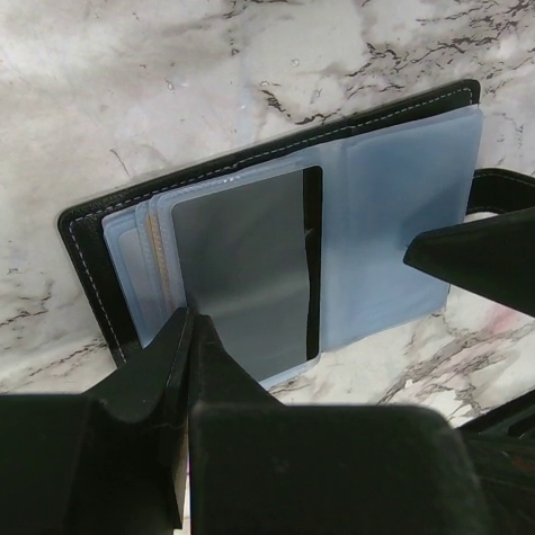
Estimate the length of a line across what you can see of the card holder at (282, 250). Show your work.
Physical size ≈ 15.1 cm
Edges: (98, 318), (468, 195)
Size in the image = √((468 - 98)² + (318 - 195)²) = 390 px
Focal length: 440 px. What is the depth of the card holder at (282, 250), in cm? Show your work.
Depth = focal length × physical size / size in the image = 440 × 15.1 / 390 = 17.0 cm
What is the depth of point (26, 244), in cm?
13.0
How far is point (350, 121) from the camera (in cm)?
15.2
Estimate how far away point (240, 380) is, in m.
0.088
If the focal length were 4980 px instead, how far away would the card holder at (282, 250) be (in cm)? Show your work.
Depth = focal length × physical size / size in the image = 4980 × 15.1 / 390 = 192.8 cm
